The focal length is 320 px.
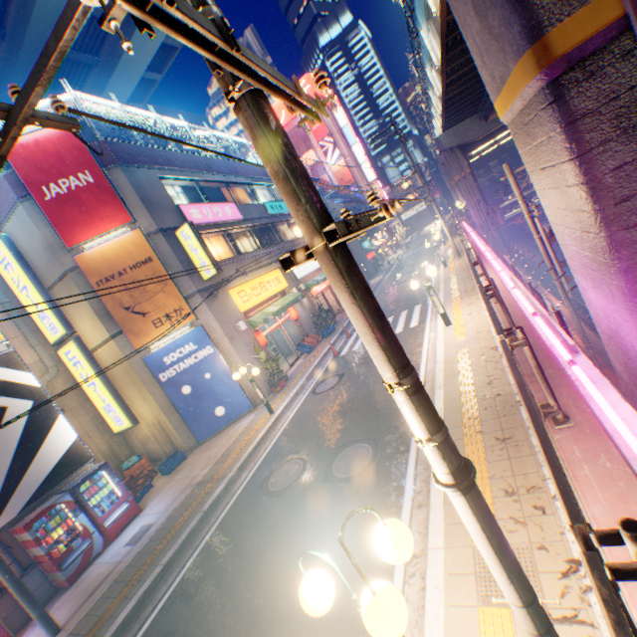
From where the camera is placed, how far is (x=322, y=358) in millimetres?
16578

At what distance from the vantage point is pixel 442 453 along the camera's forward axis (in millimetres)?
2041

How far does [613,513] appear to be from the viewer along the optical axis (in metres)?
2.69

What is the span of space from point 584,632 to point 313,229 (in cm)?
428

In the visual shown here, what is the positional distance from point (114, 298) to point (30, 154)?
604cm

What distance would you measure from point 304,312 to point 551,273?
13685 mm

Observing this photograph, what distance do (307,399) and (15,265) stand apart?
13.0m

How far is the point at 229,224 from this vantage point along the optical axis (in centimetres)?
1784

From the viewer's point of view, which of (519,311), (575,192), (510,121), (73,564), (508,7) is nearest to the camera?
(508,7)

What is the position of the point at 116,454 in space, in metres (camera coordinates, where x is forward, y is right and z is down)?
(14.48, -9.16, 6.18)

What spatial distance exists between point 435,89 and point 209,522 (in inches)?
993

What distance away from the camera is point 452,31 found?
502 inches

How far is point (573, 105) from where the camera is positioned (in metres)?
4.07

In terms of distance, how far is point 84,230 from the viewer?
40.8 ft

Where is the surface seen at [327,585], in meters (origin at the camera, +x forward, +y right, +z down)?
(2.47, 0.07, 2.08)

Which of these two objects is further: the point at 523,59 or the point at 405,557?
the point at 523,59

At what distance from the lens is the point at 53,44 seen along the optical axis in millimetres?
2080

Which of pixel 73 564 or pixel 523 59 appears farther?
pixel 73 564

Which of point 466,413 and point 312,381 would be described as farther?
point 312,381

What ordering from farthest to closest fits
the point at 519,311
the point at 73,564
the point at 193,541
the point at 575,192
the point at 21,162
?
1. the point at 21,162
2. the point at 73,564
3. the point at 193,541
4. the point at 519,311
5. the point at 575,192

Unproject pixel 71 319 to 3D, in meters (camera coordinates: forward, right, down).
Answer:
(13.34, -10.36, 0.06)

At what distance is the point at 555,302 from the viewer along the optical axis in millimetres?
21969

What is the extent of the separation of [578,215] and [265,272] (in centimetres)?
1577
